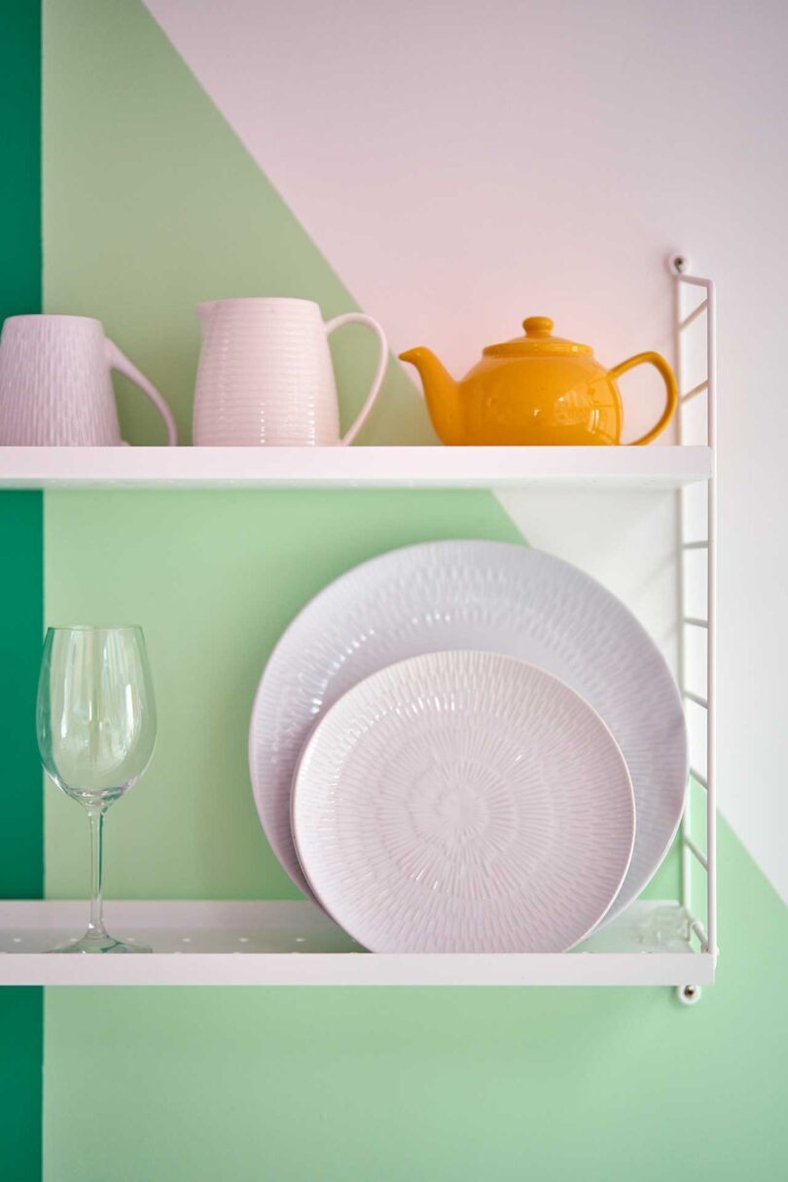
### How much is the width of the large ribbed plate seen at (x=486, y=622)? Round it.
0.3 metres.

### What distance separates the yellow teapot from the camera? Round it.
1.3 metres.

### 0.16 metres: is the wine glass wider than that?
No.

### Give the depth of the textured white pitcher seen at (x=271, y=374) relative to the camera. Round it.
1.3 metres.

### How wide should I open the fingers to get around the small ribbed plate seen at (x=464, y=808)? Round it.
0.2 metres.

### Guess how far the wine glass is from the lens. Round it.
1.3 metres.

